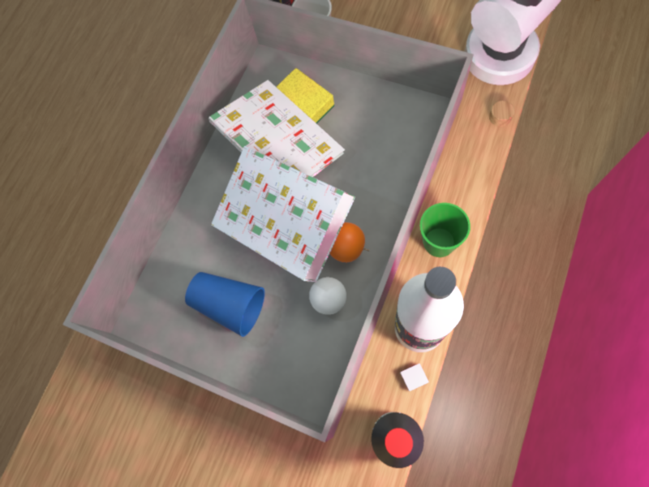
Compute the depth of the bottle at pixel (397,440) in camera coordinates. (Unit: millimeters) Reply in plain English.
Answer:
574mm.
Which is the more distant of point (63,234) and the block at pixel (414,377)? Reply in plain English.
Answer:
Point (63,234) is deeper.
Is it more than 1700mm from the camera to point (402,151)? Reply YES or NO.
Answer:
NO
Tell me the distance between the camera and the book at pixel (282,213). (Unit: millimeters) Reply in plain English.
Answer:
It's about 756mm away.
hey which is further back, point (510,274) or point (223,237)
Reply in plain English.
Answer:
Point (510,274) is the more distant one.
Can you tell how far point (423,131) is from the camera, in millimeters? Reply in plain English.
Answer:
Maybe 890mm.
Which sits further from the lens, point (324,174) or point (48,281)? Reply in plain English.
Answer:
That's point (48,281).
